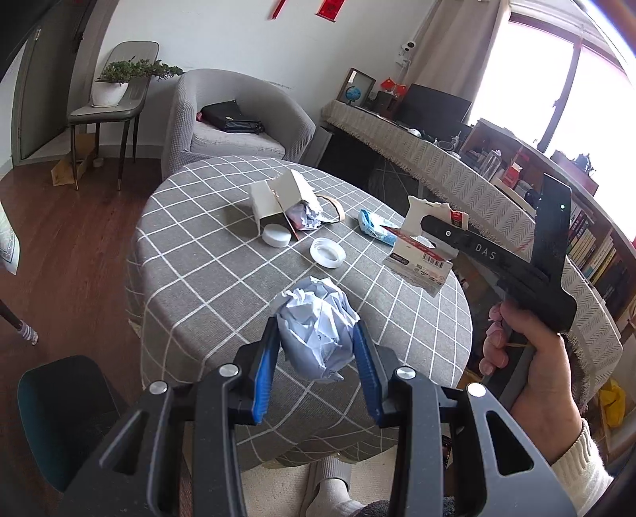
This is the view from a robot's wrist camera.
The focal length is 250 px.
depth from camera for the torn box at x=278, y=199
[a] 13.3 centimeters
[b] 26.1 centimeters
[b]
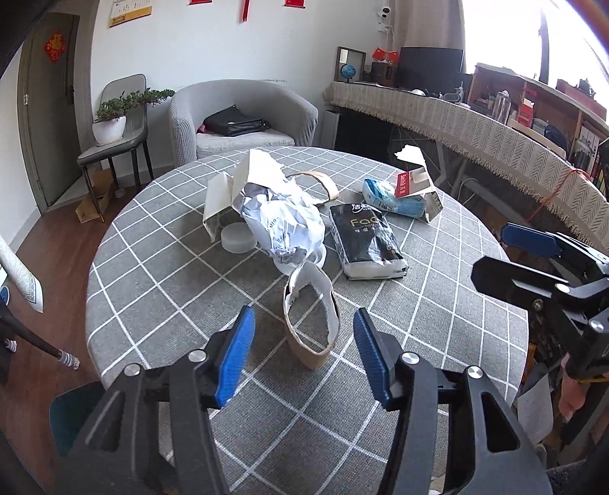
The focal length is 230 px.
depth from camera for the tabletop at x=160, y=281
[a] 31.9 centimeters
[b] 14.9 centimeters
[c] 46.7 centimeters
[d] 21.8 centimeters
[b]
